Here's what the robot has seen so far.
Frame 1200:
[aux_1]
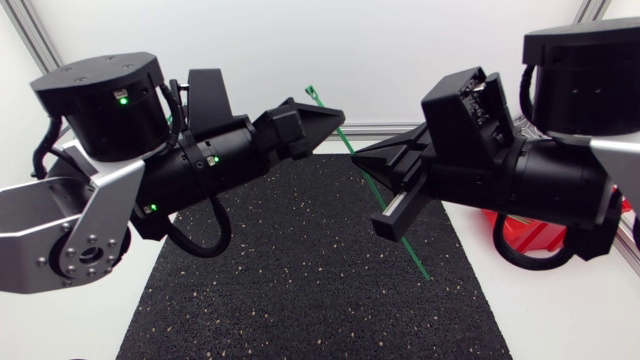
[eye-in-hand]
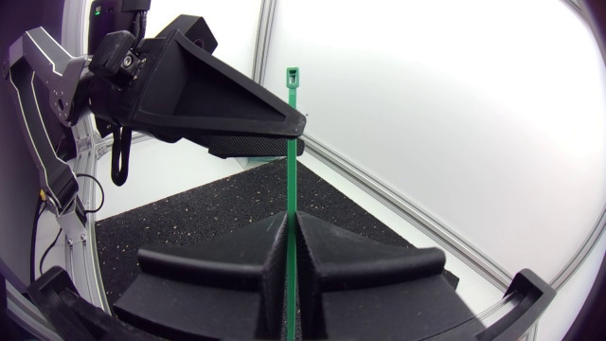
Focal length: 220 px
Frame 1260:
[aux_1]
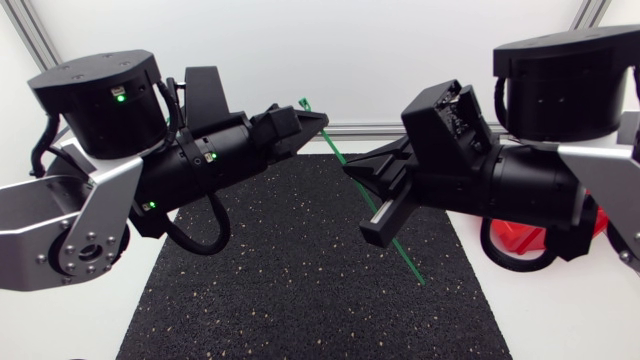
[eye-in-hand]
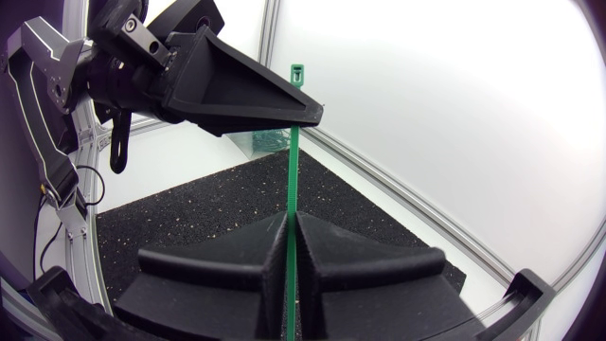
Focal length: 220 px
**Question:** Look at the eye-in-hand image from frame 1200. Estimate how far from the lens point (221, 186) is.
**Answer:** approx. 506 millimetres

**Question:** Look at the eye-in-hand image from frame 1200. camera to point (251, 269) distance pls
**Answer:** approx. 38 millimetres

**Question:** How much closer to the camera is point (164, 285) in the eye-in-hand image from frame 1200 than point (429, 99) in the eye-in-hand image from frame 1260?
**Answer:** 402 millimetres

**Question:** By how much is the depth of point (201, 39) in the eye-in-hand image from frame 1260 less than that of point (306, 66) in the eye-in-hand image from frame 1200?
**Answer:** 603 millimetres

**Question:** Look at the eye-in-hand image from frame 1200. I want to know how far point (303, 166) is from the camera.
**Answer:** approx. 639 millimetres

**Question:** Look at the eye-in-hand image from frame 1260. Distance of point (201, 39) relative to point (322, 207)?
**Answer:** approx. 422 millimetres

